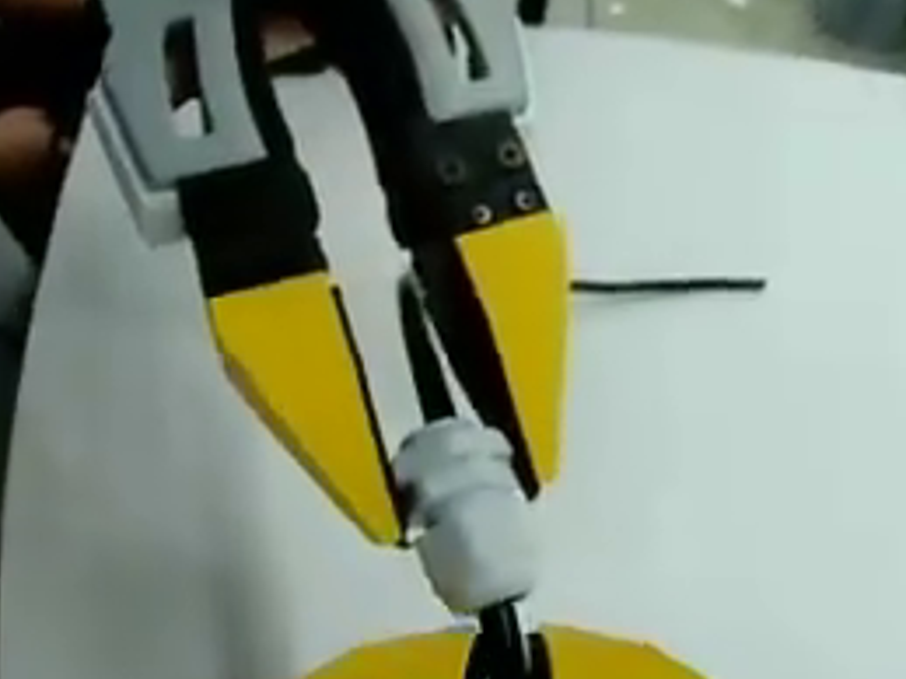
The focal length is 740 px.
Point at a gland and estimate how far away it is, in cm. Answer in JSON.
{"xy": [470, 516], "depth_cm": 11.3}
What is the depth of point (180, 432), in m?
0.271
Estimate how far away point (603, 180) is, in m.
0.465
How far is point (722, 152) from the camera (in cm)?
52.7
